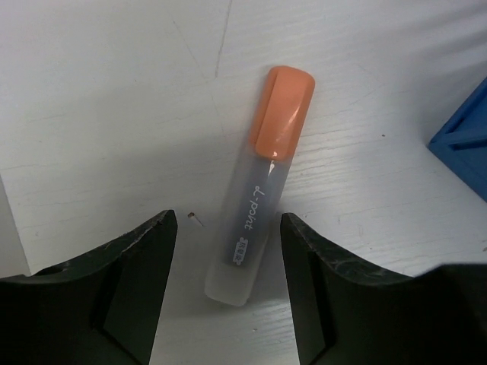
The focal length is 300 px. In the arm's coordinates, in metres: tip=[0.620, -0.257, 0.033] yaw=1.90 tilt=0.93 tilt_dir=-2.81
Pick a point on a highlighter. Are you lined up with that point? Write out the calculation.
Highlighter: pixel (259, 205)
Going straight down, the gripper lands at: (227, 218)
Error right in the picture: about 0.016 m
Error up in the picture: about 0.007 m
Picture right, in the arm's axes = (cos(yaw), sin(yaw)) = (cos(1.90), sin(1.90)) = (-0.323, 0.946)
Picture up, in the arm's axes = (-sin(yaw), cos(yaw)) = (-0.946, -0.323)
Move = error right * picture right + error up * picture up = 0.016 * (-0.323, 0.946) + 0.007 * (-0.946, -0.323) = (-0.012, 0.013) m
New position = tip + move = (0.620, -0.257) + (-0.012, 0.013) = (0.608, -0.244) m
Distance to move = sqrt((-0.012)^2 + 0.013^2) = 0.018 m
Lined up (within 0.02 m)? 0.018 < 0.02, so yes
